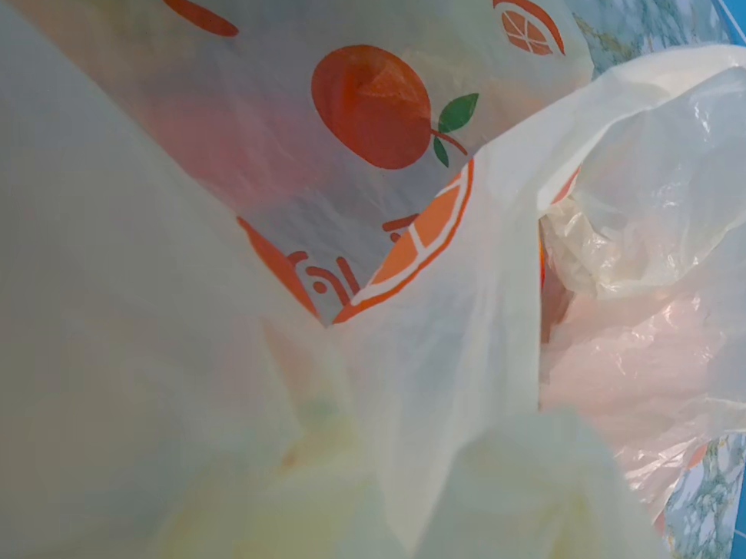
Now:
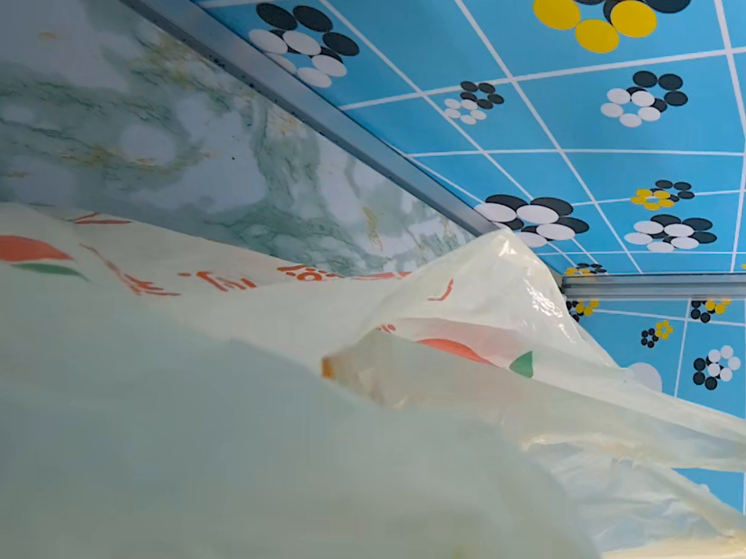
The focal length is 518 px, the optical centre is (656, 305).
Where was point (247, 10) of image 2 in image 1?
out of view
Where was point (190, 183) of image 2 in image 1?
out of view
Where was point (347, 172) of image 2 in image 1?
out of view
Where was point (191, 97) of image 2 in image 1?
out of view
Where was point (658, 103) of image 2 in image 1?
out of view
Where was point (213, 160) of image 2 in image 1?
out of view
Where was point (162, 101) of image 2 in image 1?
out of view
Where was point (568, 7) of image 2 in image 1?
out of view
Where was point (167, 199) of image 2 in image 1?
out of view
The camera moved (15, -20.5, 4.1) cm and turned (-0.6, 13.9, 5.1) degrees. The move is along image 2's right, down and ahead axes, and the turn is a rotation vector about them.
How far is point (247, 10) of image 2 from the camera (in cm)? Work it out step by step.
In image 1: out of view, so can't triangulate
Estimated depth ≈ 37.1 cm
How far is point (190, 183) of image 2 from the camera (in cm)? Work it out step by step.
In image 1: out of view, so can't triangulate
Estimated depth ≈ 34.2 cm
